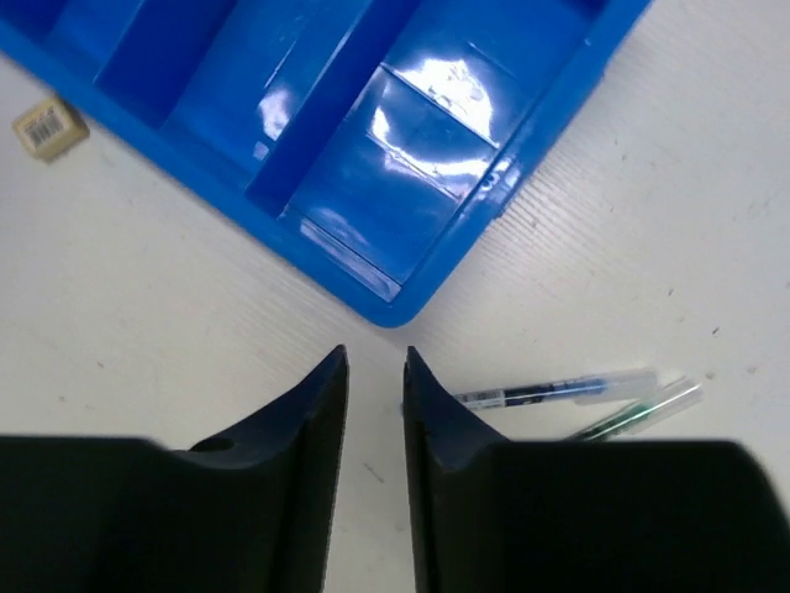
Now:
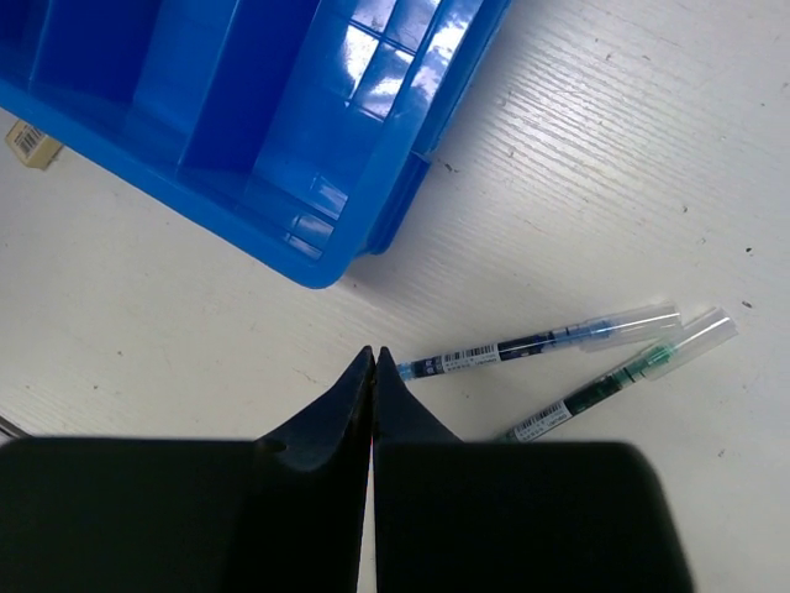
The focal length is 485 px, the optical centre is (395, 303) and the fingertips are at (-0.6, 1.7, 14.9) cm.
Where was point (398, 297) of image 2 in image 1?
[414, 338]
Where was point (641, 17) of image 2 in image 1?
[650, 132]
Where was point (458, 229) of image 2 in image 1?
[478, 283]
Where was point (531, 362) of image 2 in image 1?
[530, 408]
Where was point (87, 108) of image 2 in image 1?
[146, 116]
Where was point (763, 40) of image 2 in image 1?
[740, 168]
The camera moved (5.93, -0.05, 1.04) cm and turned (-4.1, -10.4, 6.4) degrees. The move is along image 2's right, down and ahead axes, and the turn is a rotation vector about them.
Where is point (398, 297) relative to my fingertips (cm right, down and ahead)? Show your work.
Same point in image 1: (414, 338)
Lens distortion: small
Without the rotation = (414, 338) rotated by (4.1, 10.4, -6.4) degrees = (505, 296)
Parallax in x = 505 - 398 = 107 px
Pixels from centre = 505 - 395 = 110 px
Depth = (focal length * move right - pixels from centre * move ahead) / parallax = (485 * 5.93 - 110 * 1.04) / 107 = (2876.05 - 114.4) / 107 = 2761.65 / 107 = 25.8 cm
Right of the camera = (x - centre x) * depth / focal length = (398 - 395) * 25.8 / 485 = 0.2 cm
Down from the camera = (y - centre y) * depth / focal length = (297 - 303) * 25.8 / 485 = -0.3 cm
Offset = (right, down, depth) - fingertips = (0.2, -0.3, 25.8) - (-0.6, 1.7, 14.9) = (0.8, -2.0, 10.9) cm
Between the fingers? no
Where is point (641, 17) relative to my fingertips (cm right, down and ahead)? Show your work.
Same point in image 1: (650, 132)
Lens distortion: small
Without the rotation = (650, 132) rotated by (4.1, 10.4, -6.4) degrees = (760, 30)
Parallax in x = 760 - 641 = 119 px
Pixels from centre = 760 - 395 = 365 px
Depth = (focal length * move right - pixels from centre * move ahead) / parallax = (485 * 5.93 - 365 * 1.04) / 119 = (2876.05 - 379.6) / 119 = 2496.45 / 119 = 21.0 cm
Right of the camera ≈ 10.8 cm
Down from the camera ≈ -12.6 cm
Offset = (right, down, depth) - fingertips = (10.8, -12.6, 21.0) - (-0.6, 1.7, 14.9) = (11.4, -14.3, 6.1) cm
Between the fingers? no
